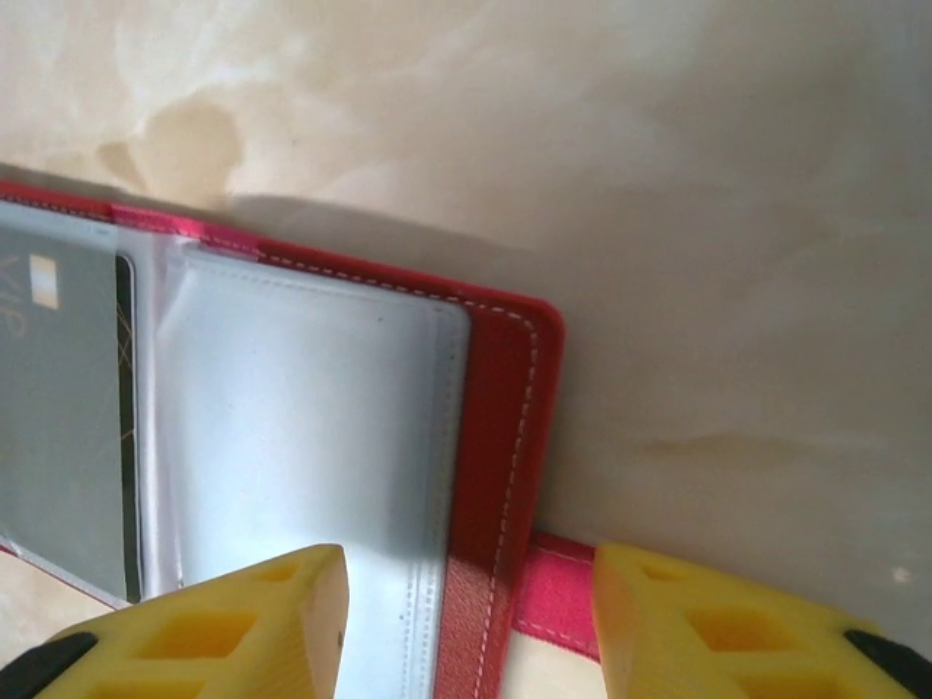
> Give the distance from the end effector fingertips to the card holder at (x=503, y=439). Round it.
About 2 centimetres straight-line.
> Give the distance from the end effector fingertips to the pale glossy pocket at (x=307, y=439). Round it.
About 4 centimetres straight-line.
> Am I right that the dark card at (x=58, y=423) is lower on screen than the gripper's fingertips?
No.
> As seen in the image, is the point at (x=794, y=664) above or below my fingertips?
The point at (x=794, y=664) appears below the fingertips in the image.
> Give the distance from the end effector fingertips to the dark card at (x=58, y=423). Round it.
About 11 centimetres straight-line.
